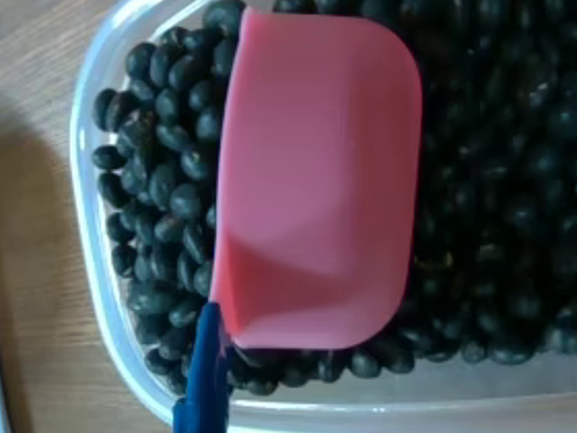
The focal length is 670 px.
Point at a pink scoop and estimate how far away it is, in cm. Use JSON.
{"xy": [324, 104], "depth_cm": 12.8}
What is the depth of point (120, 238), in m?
0.180
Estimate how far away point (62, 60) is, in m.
0.295
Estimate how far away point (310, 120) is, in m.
0.127
